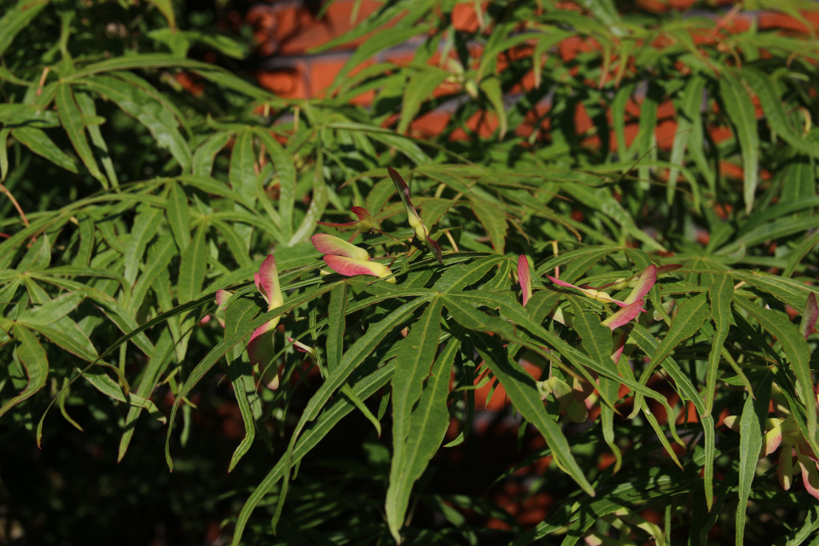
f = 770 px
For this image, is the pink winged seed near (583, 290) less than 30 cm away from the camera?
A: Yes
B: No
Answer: A
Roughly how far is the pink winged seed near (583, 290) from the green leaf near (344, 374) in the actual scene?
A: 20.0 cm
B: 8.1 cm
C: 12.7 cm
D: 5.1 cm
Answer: B
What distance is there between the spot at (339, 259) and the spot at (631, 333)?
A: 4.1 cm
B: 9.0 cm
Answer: B
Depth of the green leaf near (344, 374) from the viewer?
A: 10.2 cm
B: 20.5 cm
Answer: B
